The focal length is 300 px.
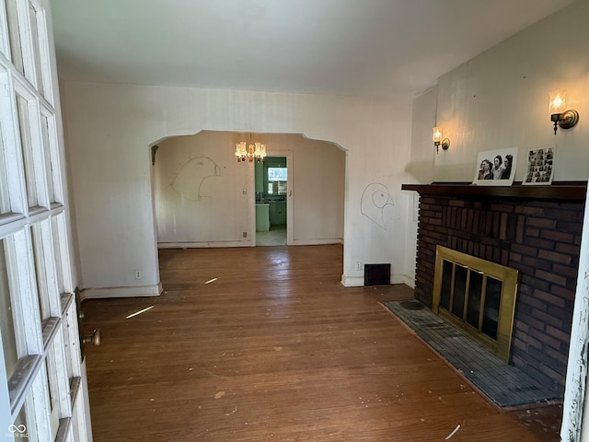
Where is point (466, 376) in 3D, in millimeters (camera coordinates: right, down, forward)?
(1270, 1148, 2227)

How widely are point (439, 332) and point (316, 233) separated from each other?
171 inches

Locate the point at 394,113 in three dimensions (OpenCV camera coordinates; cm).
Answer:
(136, -146, 409)

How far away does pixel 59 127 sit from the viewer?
920mm

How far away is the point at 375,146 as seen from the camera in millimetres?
4109

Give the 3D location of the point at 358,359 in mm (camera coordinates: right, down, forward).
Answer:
(523, 1133, 2461)

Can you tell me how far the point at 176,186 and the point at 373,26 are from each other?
5340 mm

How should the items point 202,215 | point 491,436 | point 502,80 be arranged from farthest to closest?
point 202,215, point 502,80, point 491,436

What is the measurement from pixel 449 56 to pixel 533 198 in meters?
1.54

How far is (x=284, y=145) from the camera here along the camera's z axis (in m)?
6.70

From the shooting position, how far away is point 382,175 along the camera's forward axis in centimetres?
418

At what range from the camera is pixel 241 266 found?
518cm

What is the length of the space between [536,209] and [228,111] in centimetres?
325

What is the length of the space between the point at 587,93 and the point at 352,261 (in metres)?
2.88

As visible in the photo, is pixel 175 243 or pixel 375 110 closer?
pixel 375 110

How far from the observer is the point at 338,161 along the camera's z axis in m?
7.02

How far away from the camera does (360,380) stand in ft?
7.21

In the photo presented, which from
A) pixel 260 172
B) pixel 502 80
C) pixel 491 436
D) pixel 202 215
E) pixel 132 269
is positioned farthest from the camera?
pixel 260 172

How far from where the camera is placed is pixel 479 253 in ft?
8.82

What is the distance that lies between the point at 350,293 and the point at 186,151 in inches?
181

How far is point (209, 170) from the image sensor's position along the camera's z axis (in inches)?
257

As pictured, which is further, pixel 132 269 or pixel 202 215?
pixel 202 215

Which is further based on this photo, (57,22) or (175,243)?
(175,243)
